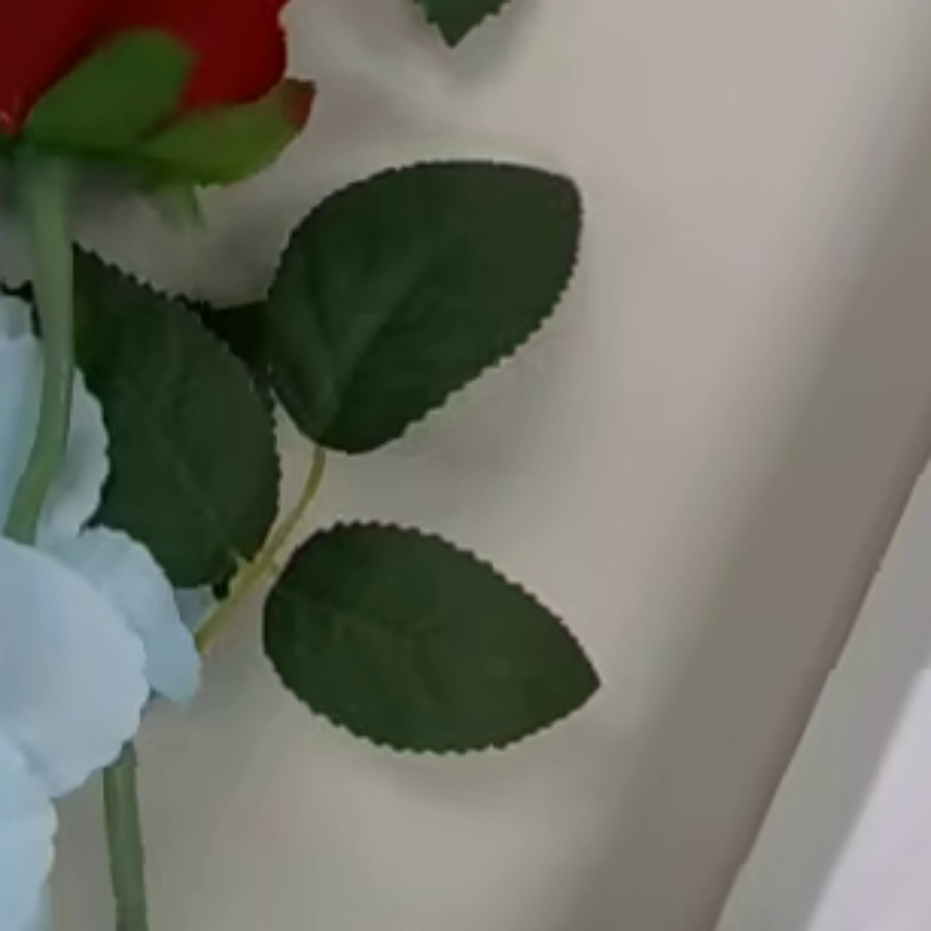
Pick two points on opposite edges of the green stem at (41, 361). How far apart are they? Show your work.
Physical span: about 5.2 cm
Edges: (37, 531), (47, 157)
Span in pixels = sqrt((47 - 37)^2 + (531 - 157)^2) = 374 px
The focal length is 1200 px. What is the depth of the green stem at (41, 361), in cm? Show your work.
Distance = focal length * physical span / span in pixels = 1200 * 5.2 / 374 = 16.7 cm
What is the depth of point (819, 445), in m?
0.234
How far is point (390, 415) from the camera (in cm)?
18.5
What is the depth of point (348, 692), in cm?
18.0
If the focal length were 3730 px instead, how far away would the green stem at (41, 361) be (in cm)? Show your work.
Distance = focal length * physical span / span in pixels = 3730 * 5.2 / 374 = 51.9 cm
